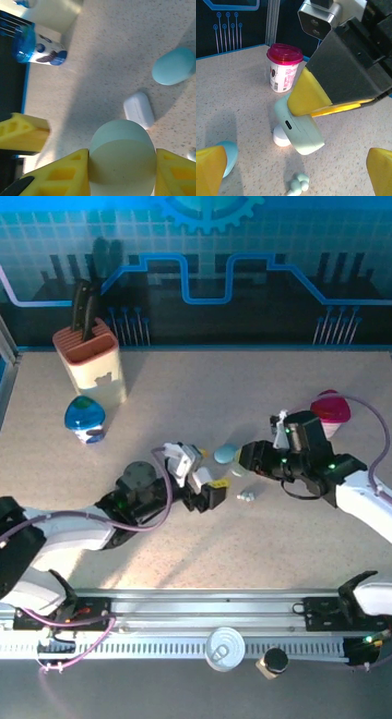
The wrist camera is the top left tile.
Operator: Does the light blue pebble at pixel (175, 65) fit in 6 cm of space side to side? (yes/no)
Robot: yes
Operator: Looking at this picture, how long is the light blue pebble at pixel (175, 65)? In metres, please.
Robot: 0.060 m
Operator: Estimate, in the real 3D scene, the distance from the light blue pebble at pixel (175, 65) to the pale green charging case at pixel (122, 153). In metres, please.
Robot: 0.159 m
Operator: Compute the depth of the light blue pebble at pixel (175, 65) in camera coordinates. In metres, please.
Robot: 0.204 m
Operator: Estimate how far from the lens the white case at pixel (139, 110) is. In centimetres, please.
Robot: 24.0 cm
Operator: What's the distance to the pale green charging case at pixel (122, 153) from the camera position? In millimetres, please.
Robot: 79 mm
